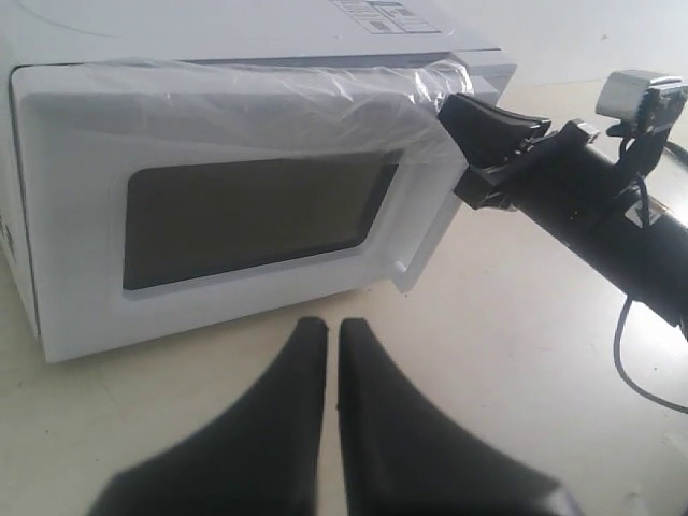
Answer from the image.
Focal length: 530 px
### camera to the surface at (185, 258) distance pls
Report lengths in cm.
Maybe 41.1 cm.

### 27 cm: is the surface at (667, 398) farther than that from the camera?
Yes

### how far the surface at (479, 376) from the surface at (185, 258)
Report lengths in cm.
They're about 32.8 cm apart.

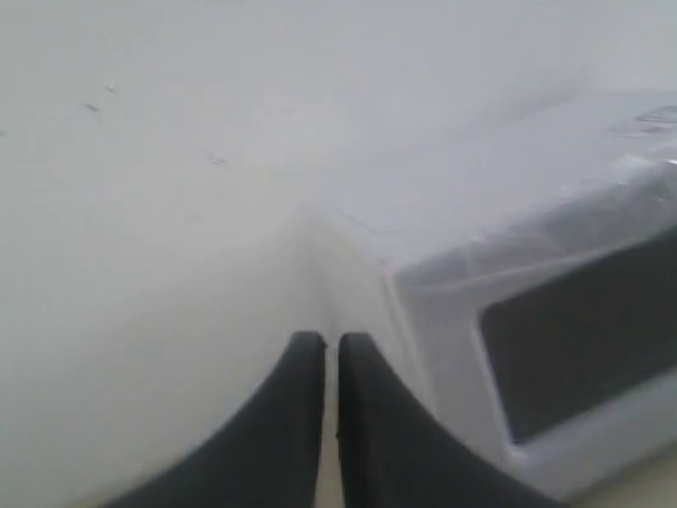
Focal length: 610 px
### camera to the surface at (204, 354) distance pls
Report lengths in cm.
Maybe 72.2 cm.

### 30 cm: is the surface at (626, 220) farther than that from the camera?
Yes

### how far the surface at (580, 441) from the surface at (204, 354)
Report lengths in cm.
They're about 41.8 cm apart.

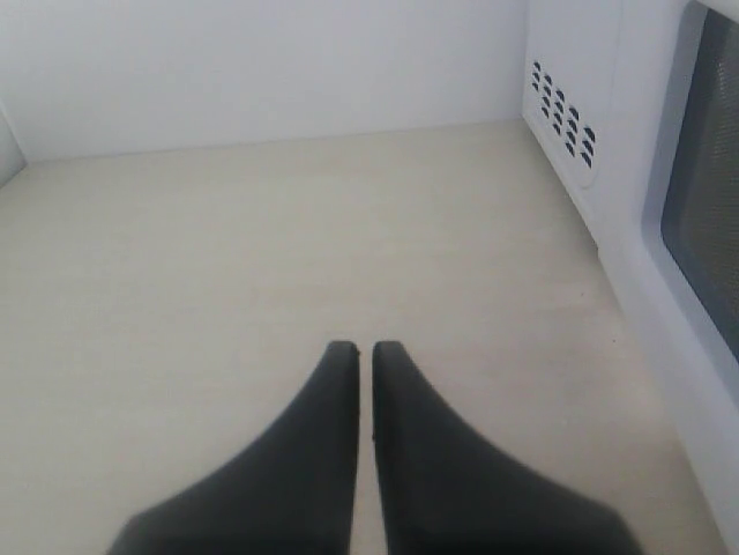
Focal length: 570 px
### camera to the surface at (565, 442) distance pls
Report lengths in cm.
Maybe 30.1 cm.

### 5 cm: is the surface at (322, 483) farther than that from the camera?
Yes

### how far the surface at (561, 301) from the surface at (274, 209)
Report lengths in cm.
They're about 27.3 cm apart.

